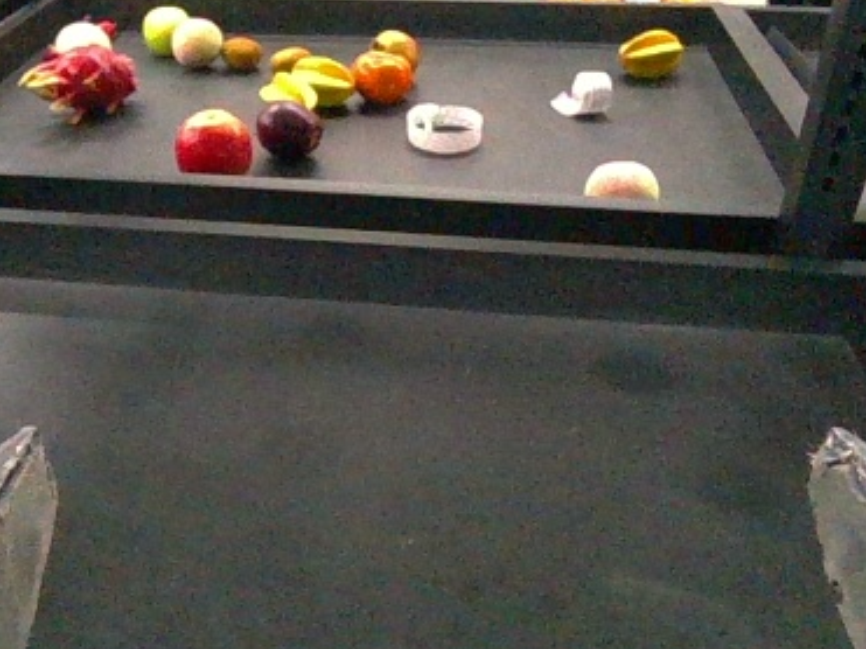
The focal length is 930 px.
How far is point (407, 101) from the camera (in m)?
1.324
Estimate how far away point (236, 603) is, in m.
0.603
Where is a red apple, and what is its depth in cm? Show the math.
Position in the image: (211, 143)
Edges: (176, 141), (250, 141)
Size in the image = 250 - 176 = 74 px
Actual size ≈ 8.7 cm
Distance = focal length · actual size / size in the image = 930 · 8.7 / 74 = 109.3 cm
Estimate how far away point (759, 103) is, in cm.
120.1
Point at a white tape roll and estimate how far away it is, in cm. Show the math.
Position in the image: (444, 131)
Edges: (406, 126), (483, 133)
Size in the image = √((483 - 406)² + (133 - 126)²) = 77 px
Actual size ≈ 9.9 cm
Distance = focal length · actual size / size in the image = 930 · 9.9 / 77 = 119.6 cm
